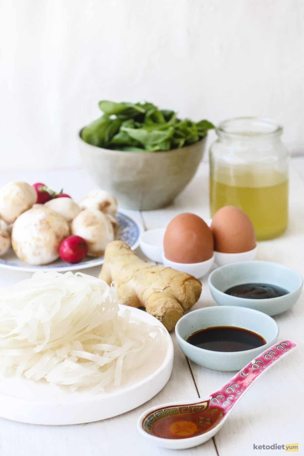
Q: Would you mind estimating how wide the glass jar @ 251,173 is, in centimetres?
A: The glass jar @ 251,173: about 8.0 centimetres.
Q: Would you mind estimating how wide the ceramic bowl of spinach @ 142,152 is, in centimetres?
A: The ceramic bowl of spinach @ 142,152: about 12.9 centimetres.
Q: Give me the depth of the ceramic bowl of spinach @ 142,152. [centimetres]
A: 83.4 centimetres, roughly.
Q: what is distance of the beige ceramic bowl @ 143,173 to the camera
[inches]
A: 33.2 inches from the camera.
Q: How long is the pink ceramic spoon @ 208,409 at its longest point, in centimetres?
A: Estimated 12.0 centimetres.
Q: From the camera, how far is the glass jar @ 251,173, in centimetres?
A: 79.7 centimetres.
